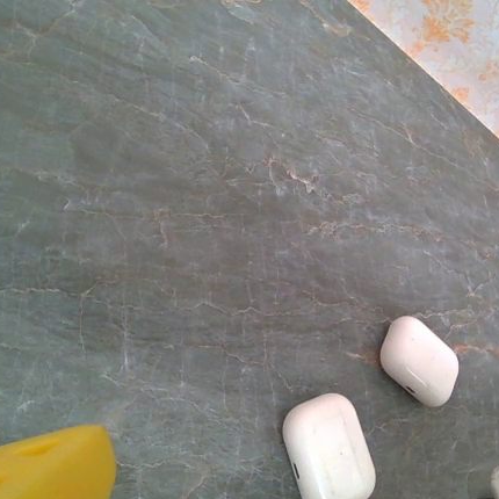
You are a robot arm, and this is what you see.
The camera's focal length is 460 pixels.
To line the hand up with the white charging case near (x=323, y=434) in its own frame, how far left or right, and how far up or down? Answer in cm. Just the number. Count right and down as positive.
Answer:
[0.2, 10.3]
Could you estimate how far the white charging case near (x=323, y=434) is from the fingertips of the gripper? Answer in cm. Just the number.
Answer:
14.9
